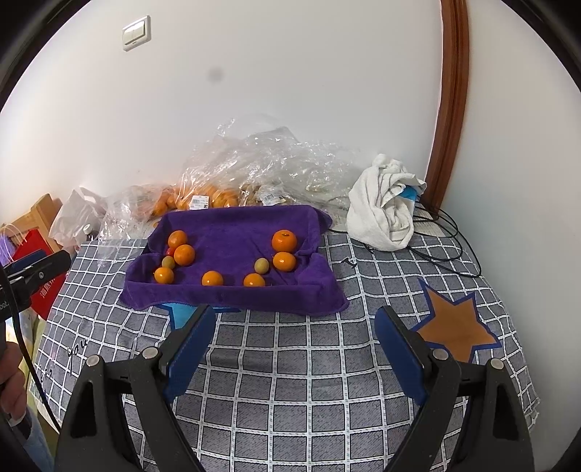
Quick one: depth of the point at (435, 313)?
286 mm
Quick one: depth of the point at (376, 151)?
532 mm
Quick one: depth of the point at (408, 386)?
65 mm
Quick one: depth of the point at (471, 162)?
397 mm
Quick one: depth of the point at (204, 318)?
95 mm
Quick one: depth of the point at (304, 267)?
359 mm
